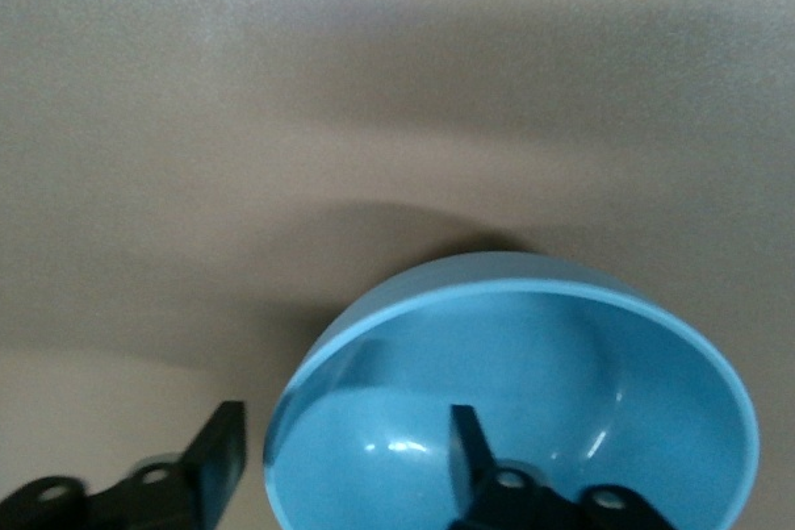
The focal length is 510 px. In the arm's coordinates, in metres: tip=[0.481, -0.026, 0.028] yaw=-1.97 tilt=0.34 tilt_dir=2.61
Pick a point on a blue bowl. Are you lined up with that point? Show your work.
Blue bowl: pixel (591, 387)
Spot straight below the gripper: (352, 400)
Gap right in the image: about 0.086 m
Gap up in the image: about 0.005 m
Image right, in the arm's axes = (cos(yaw), sin(yaw)) = (cos(-1.97), sin(-1.97)) = (-0.389, -0.921)
Image up, in the arm's axes = (-sin(yaw), cos(yaw)) = (0.921, -0.389)
Move = gap right * image right + gap up * image up = 0.086 * (-0.389, -0.921) + 0.005 * (0.921, -0.389) = (-0.029, -0.081) m
New position = tip + move = (0.481, -0.026) + (-0.029, -0.081) = (0.452, -0.107) m
Distance to move = sqrt((-0.029)^2 + (-0.081)^2) = 0.086 m
Lined up (within 0.02 m)? 0.086 >= 0.02, so no
